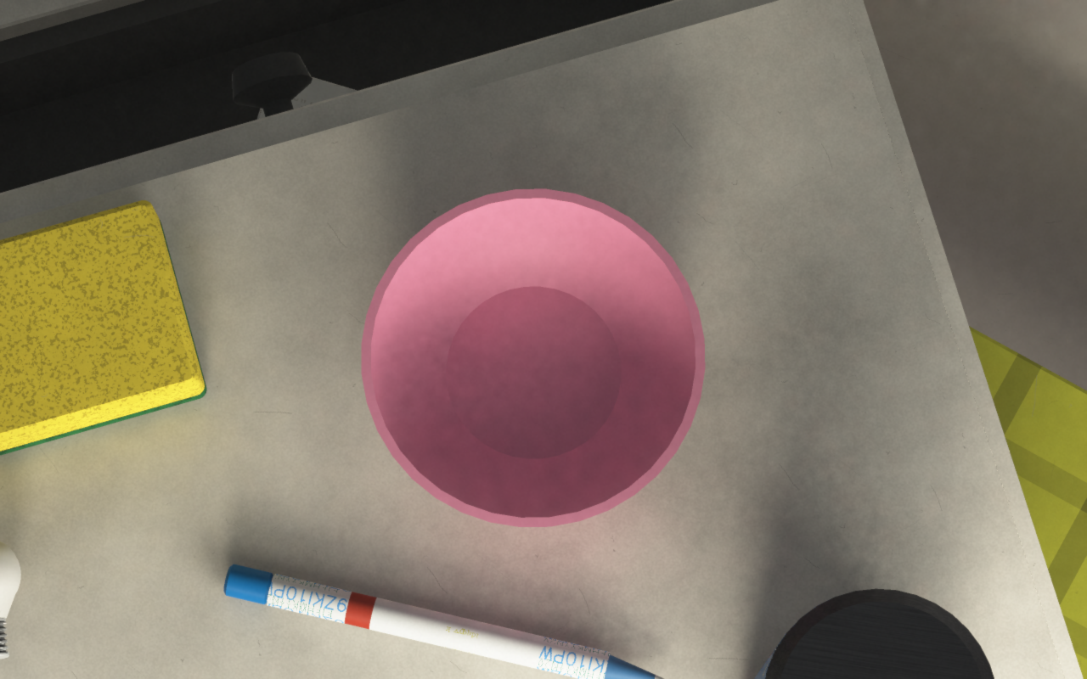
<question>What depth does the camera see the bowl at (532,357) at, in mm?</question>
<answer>1063 millimetres.</answer>
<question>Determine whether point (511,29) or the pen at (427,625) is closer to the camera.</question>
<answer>the pen at (427,625)</answer>
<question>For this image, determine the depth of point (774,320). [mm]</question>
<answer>1069 millimetres.</answer>
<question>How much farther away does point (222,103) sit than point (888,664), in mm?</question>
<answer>337 millimetres.</answer>
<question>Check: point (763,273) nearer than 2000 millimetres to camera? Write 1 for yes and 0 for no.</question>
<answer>1</answer>
